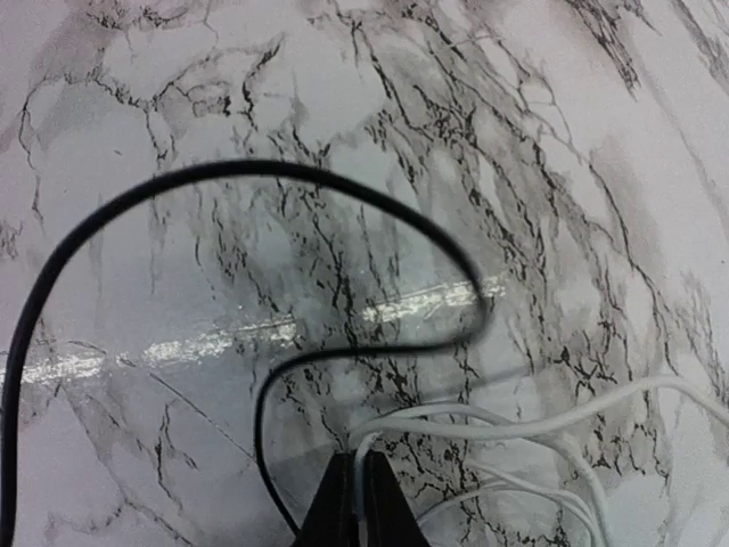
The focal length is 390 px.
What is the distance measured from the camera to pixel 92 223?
0.324ft

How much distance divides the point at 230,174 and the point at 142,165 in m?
0.03

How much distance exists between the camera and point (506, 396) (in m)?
0.10

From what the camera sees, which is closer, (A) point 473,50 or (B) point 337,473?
(B) point 337,473

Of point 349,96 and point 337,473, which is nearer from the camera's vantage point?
point 337,473

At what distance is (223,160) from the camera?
103mm

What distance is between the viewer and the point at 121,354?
0.10 m

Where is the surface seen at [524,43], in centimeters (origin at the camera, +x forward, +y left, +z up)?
(11.5, -6.0, 8.1)

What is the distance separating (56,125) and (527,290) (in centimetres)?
16.1

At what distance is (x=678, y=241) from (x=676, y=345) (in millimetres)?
38

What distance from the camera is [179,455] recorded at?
0.307 ft

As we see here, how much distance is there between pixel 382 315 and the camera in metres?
0.10

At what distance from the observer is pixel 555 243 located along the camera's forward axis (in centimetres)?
10.7

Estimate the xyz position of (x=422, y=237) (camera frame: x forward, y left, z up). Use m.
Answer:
(0.104, -0.018, 0.009)

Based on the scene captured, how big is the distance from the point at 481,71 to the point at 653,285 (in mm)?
93

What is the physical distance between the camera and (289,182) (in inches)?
4.09

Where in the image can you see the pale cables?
(535, 427)

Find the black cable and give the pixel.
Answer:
(285, 169)
